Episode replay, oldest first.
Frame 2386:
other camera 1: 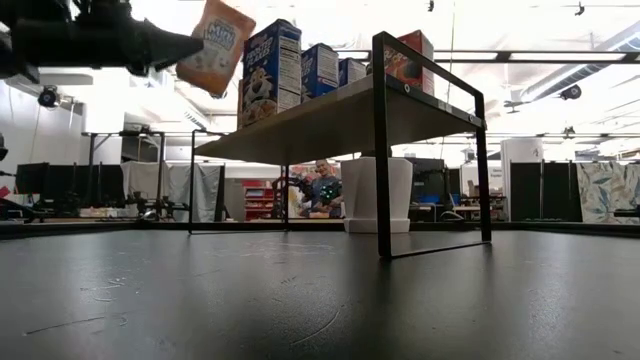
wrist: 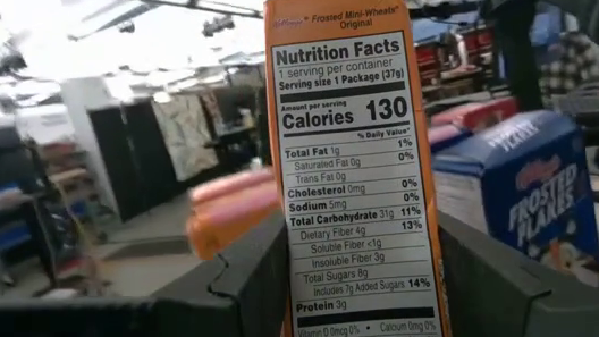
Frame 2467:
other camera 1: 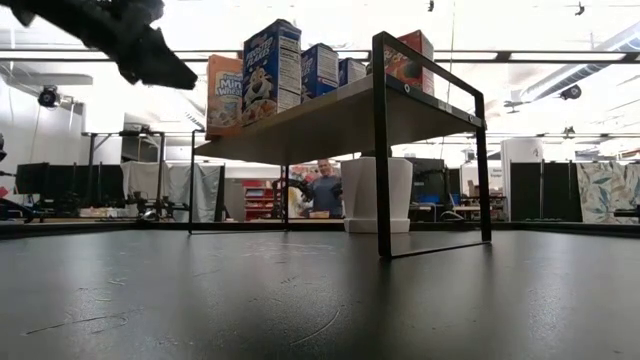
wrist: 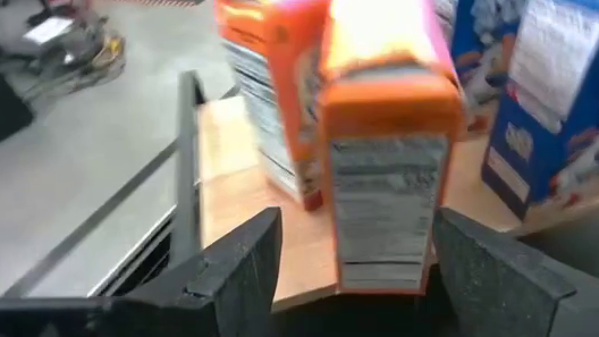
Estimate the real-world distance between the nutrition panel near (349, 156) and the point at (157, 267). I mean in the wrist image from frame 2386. ~3.58 m.
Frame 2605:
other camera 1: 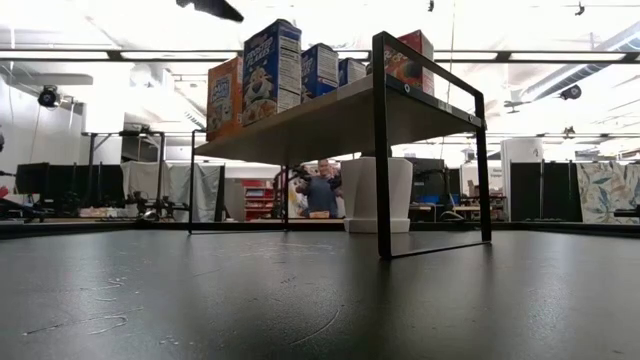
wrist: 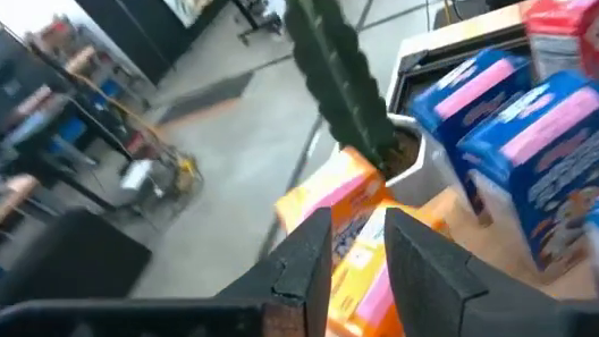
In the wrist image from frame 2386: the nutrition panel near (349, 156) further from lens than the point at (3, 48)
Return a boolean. False
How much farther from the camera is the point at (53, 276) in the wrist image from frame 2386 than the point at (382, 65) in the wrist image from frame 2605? 0.60 m.
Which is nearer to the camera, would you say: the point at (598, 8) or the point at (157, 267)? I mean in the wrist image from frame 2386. The point at (598, 8).
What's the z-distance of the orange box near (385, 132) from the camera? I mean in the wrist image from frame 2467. ~0.11 m.
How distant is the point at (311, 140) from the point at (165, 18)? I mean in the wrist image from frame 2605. ~3.58 m.
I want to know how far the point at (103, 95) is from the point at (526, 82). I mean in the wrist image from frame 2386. ~5.06 m.
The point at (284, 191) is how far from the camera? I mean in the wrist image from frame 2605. ~2.17 m.
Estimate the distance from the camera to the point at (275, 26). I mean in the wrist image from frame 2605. ~3.91 m.
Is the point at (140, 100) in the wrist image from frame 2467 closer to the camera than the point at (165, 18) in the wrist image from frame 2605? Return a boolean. True
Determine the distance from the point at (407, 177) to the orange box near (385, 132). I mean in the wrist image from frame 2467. ~0.02 m.
